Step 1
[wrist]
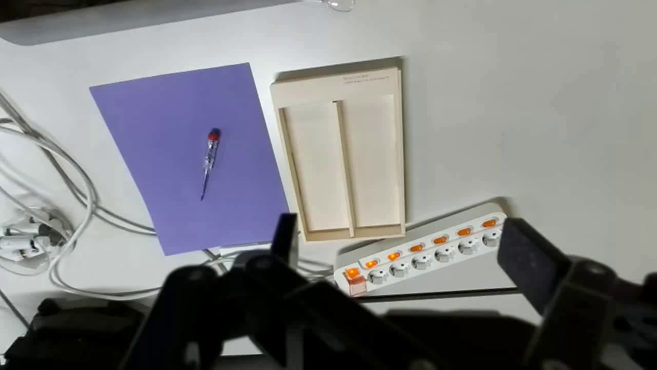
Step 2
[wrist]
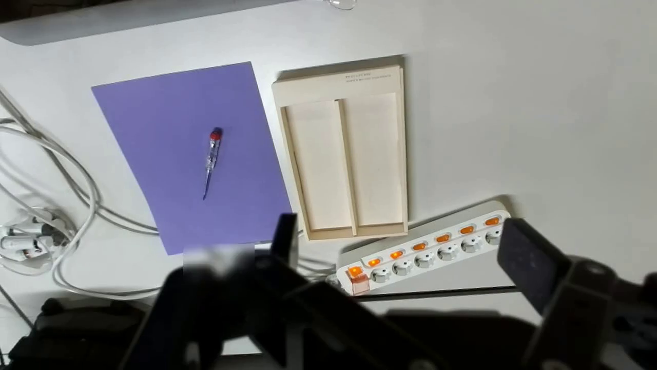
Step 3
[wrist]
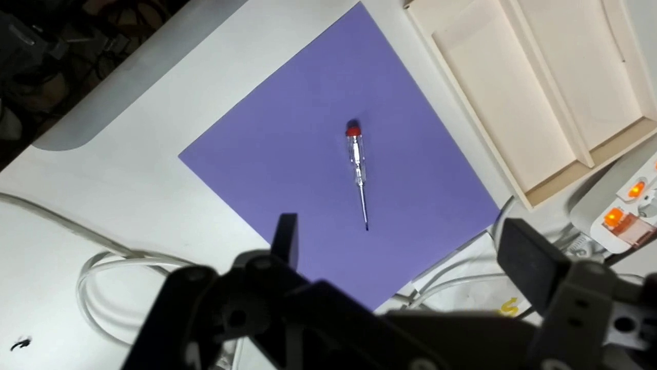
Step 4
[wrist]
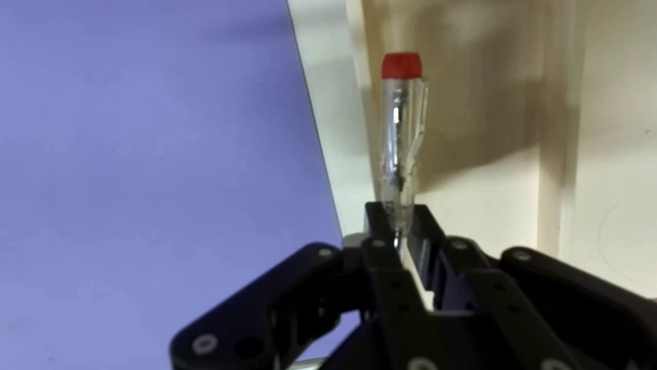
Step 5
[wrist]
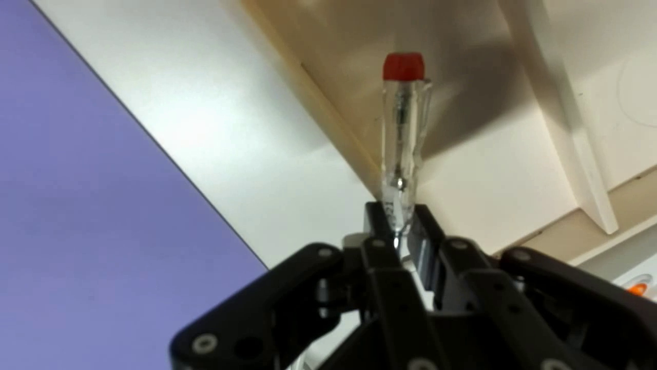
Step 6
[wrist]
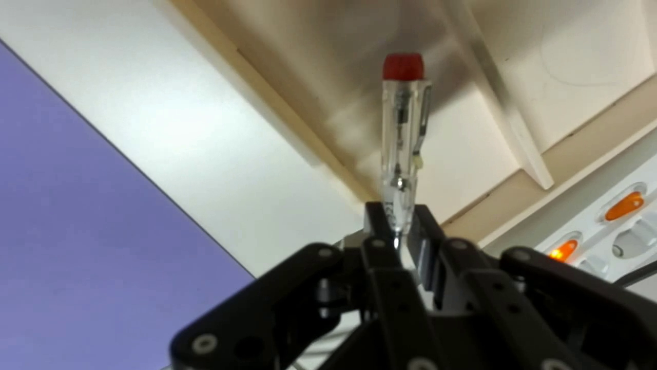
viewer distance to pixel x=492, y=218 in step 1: 0.618 m
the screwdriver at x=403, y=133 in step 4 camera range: 0.150 m
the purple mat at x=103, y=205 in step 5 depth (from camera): 0.192 m
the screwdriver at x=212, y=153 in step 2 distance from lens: 0.625 m
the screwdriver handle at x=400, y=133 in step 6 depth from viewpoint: 0.151 m
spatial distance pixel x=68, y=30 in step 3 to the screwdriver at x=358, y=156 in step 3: 0.310 m
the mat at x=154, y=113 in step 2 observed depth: 0.598 m
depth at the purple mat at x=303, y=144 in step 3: 0.434 m
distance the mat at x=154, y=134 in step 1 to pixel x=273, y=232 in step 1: 0.264 m
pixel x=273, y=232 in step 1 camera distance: 0.706 m
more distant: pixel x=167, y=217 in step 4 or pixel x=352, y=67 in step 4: pixel x=167, y=217 in step 4
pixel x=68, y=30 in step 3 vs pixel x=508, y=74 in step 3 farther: pixel x=508, y=74 in step 3
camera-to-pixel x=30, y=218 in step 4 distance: 0.219 m
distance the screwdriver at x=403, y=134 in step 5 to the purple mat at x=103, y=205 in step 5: 0.154 m
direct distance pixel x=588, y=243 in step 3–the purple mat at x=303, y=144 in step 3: 0.416 m
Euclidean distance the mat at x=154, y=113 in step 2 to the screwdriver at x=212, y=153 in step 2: 0.107 m
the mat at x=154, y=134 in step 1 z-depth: 0.615 m
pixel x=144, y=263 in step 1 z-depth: 0.763 m
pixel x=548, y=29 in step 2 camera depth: 0.502 m
